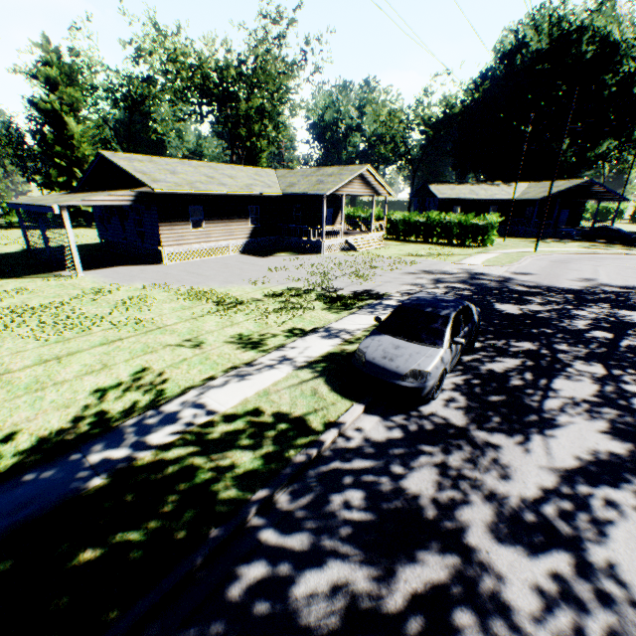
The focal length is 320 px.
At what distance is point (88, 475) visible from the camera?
4840 millimetres

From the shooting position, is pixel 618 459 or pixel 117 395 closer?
pixel 618 459

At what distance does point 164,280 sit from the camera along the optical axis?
1650cm

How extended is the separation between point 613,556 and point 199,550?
509 centimetres

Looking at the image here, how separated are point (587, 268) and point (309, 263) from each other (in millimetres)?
18470

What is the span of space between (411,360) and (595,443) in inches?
137

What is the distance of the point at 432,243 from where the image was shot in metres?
32.2

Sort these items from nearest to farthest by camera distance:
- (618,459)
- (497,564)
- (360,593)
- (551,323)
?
(360,593)
(497,564)
(618,459)
(551,323)

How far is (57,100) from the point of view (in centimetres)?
3741

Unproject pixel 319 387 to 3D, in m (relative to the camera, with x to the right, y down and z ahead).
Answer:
(0.03, 1.56, 7.20)

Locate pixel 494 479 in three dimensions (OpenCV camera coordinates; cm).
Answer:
(277, 254, 500)

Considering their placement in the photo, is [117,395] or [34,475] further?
[117,395]

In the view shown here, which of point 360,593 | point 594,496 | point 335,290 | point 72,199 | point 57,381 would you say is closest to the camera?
point 360,593

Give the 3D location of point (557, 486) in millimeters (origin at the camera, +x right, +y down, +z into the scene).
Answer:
(3691, 2591, 4891)

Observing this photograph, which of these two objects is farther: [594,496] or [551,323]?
[551,323]

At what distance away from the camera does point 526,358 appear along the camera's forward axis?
29.2 ft

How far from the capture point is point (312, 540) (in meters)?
4.08

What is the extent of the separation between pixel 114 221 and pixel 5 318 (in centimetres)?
1437

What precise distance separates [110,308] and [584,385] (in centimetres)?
1529

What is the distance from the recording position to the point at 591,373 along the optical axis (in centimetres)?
816

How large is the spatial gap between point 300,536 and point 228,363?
5.04 metres

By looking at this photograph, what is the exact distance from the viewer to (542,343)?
9836mm

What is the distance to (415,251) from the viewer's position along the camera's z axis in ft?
87.9
